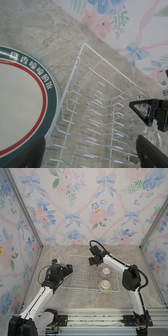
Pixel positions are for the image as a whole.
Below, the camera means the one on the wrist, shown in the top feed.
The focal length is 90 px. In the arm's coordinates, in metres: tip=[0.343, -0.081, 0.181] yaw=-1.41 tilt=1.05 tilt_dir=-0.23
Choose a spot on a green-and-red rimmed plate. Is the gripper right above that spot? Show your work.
Green-and-red rimmed plate: pixel (2, 102)
Where the gripper would land: (49, 138)
Gap right in the picture: about -0.101 m
Gap up in the picture: about 0.058 m
Picture right, in the arm's axes = (cos(yaw), sin(yaw)) = (cos(-1.41), sin(-1.41)) = (0.160, -0.987)
Picture up, in the arm's axes = (-sin(yaw), cos(yaw)) = (0.987, 0.160)
Move = gap right * picture right + gap up * picture up = -0.101 * (0.160, -0.987) + 0.058 * (0.987, 0.160) = (0.041, 0.109) m
Goal = tip + move = (0.343, -0.081) + (0.041, 0.109) = (0.384, 0.028) m
Length of the move = sqrt(0.041^2 + 0.109^2) = 0.116 m
Lined up (within 0.02 m)? 0.116 >= 0.02, so no
